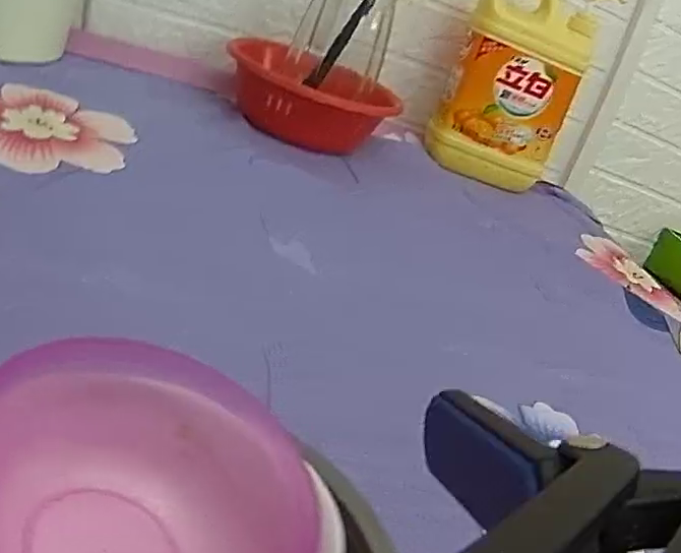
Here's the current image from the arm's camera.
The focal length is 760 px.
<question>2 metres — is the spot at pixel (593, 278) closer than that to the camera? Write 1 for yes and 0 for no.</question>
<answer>1</answer>
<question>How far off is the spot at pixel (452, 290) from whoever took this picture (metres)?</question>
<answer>roughly 0.562 metres</answer>
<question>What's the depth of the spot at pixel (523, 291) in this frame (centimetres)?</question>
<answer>roughly 61.5 centimetres</answer>
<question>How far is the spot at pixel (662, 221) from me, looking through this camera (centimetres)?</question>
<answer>roughly 110.6 centimetres</answer>
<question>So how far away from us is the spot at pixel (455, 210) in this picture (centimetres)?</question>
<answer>roughly 72.0 centimetres</answer>
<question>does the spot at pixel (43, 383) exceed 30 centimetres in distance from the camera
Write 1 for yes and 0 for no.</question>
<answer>0</answer>
